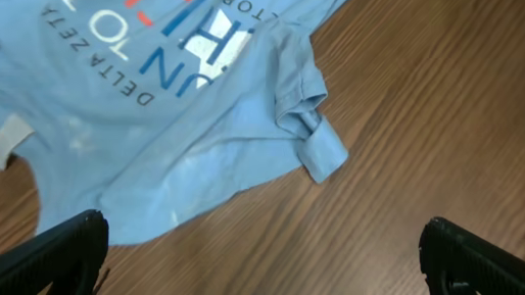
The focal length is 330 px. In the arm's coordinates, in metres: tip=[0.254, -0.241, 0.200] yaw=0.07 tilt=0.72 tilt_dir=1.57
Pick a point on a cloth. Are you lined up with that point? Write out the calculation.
Cloth: at (124, 36)
Spot straight below the gripper: (250, 211)
Gap right in the image ≈ -0.131 m
Gap up in the image ≈ 0.168 m
Image right, in the arm's axes = (cos(yaw), sin(yaw)) = (cos(0.07), sin(0.07)) = (0.998, 0.070)
Image up, in the arm's axes = (-sin(yaw), cos(yaw)) = (-0.070, 0.998)
Move = gap right · image right + gap up · image up = -0.131 · (0.998, 0.070) + 0.168 · (-0.070, 0.998) = (-0.142, 0.158) m
New position = tip + move = (0.254, -0.241) + (-0.142, 0.158) = (0.112, -0.083) m
Distance to move = √((-0.142)² + 0.158²) = 0.212 m
Lined up (within 0.02 m)? 0.212 ≥ 0.02, so no
